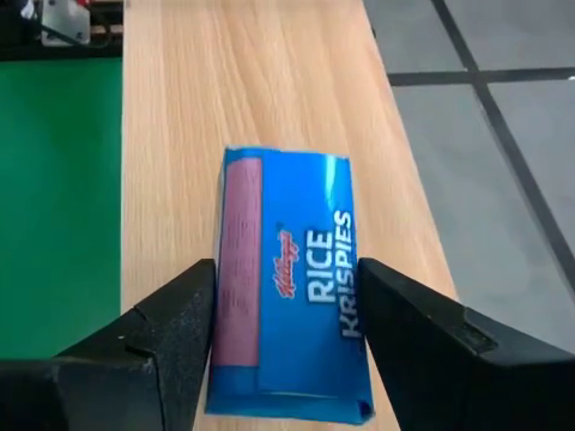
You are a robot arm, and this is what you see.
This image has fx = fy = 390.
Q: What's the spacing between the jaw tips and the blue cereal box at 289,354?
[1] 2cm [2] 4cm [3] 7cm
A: 1
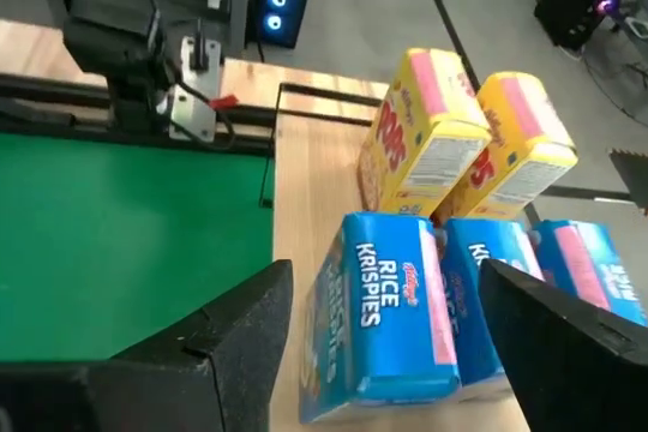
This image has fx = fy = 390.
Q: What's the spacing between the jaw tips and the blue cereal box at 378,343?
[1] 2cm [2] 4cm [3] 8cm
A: 2
